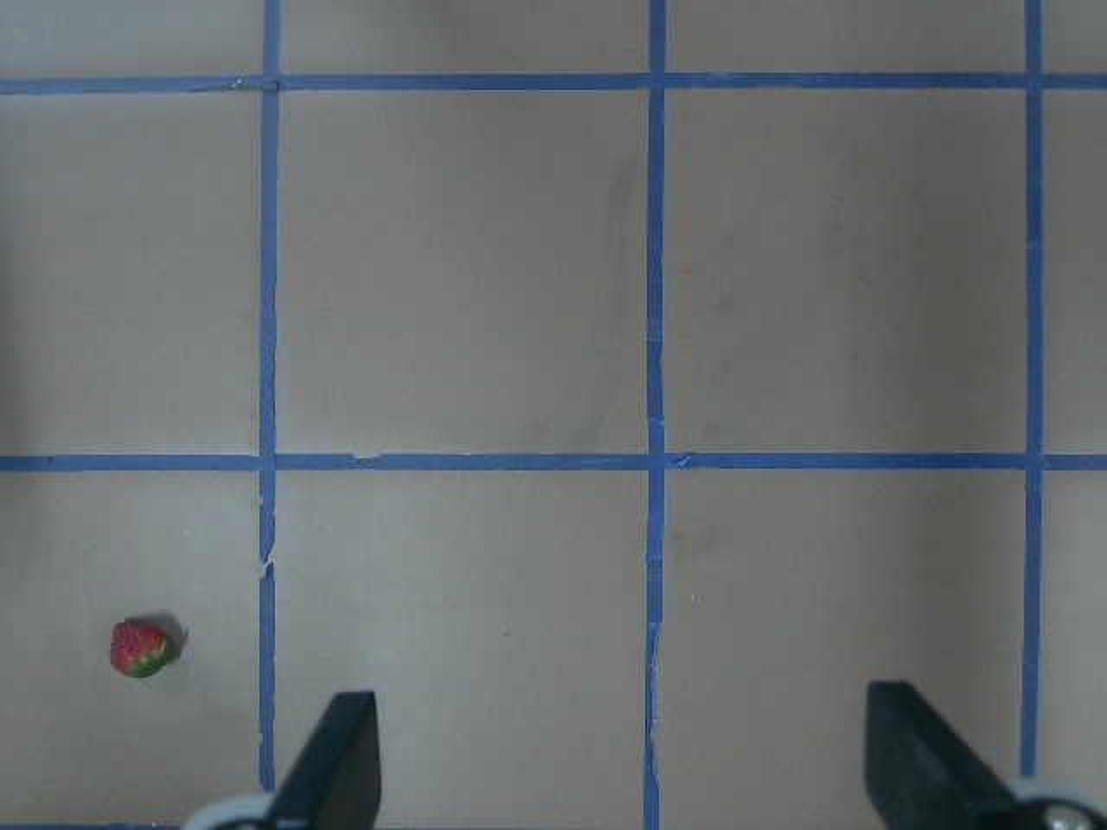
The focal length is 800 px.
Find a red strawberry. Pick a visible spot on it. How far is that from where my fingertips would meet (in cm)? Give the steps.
Where the fingertips would meet: at (617, 706), depth ≈ 16.0 cm
Red strawberry: at (140, 644), depth ≈ 48.6 cm
Ahead = object depth - fingertip depth = 48.6 - 16.0 = 32.6 cm
Right of the fingertips ≈ -26.4 cm
Down from the fingertips ≈ 8.0 cm
Straight-line distance = √(ahead² + right² + down²) = √(32.6² + (-26.4)² + 8.0²) = 42.7 cm
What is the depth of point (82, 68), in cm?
50.1
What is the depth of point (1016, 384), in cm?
49.9
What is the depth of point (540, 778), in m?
0.505
